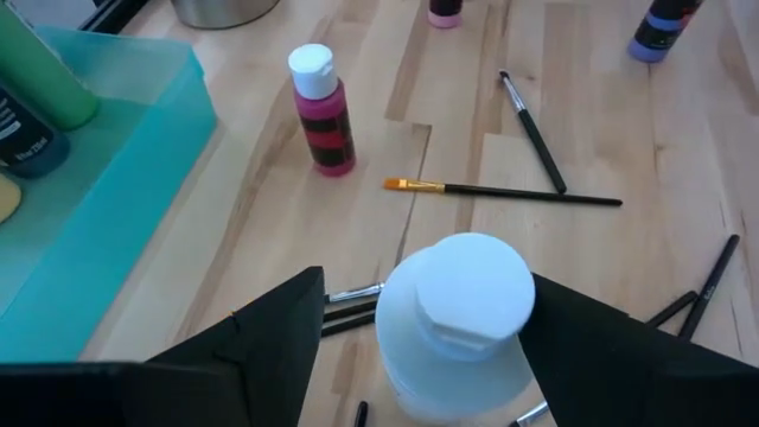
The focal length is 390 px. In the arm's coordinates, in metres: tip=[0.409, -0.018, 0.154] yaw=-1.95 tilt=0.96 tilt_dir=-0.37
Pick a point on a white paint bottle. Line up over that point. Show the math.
White paint bottle: at (460, 311)
Spot straight below the gripper: (418, 284)
Error right in the image ≈ 0.009 m
Error up in the image ≈ -0.015 m
Image right, in the arm's axes = (cos(yaw), sin(yaw)) = (cos(-1.95), sin(-1.95)) = (-0.370, -0.929)
Image up, in the arm's axes = (-sin(yaw), cos(yaw)) = (0.929, -0.370)
Move = error right × image right + error up × image up = 0.009 × (-0.370, -0.929) + (-0.015) × (0.929, -0.370) = (-0.017, -0.003) m
Goal = tip + move = (0.409, -0.018) + (-0.017, -0.003) = (0.392, -0.021) m
Length of the move = √((-0.017)² + (-0.003)²) = 0.017 m
Lined up already (within 0.02 m)? 0.017 < 0.02, so yes
